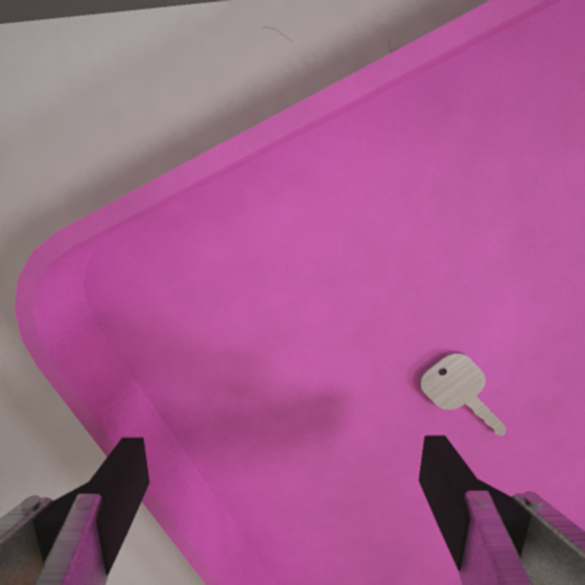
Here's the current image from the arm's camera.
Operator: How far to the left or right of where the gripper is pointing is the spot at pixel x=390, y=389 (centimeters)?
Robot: Around 4.9 centimeters to the right.
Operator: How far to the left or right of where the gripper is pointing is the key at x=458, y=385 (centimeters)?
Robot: Around 7.8 centimeters to the right.
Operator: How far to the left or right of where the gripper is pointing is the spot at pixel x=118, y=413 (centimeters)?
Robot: Around 6.9 centimeters to the left.
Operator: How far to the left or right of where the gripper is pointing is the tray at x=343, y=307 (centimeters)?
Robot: Around 2.5 centimeters to the right.
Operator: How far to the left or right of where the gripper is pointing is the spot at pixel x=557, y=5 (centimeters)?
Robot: Around 9.3 centimeters to the right.
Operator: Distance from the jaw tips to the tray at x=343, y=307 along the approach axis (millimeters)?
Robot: 39 millimeters or so.
